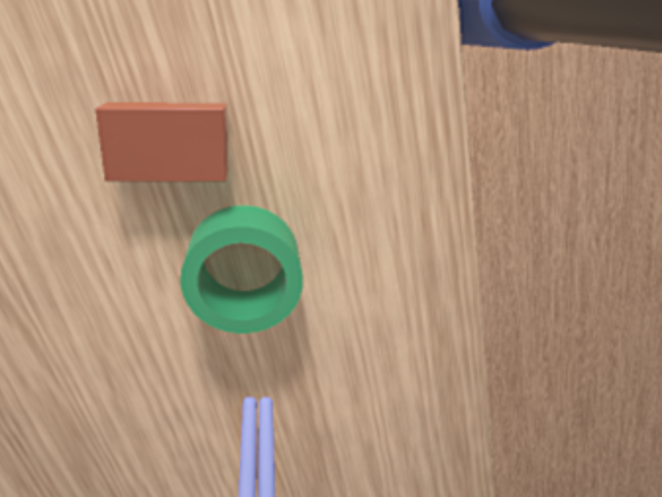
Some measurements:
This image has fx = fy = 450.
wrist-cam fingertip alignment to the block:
Left by 7.6 cm, up by 3.0 cm
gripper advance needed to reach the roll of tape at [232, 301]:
25.1 cm
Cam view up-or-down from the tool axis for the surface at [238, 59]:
Up
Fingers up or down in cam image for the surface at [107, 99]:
Up
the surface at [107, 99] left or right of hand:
Left
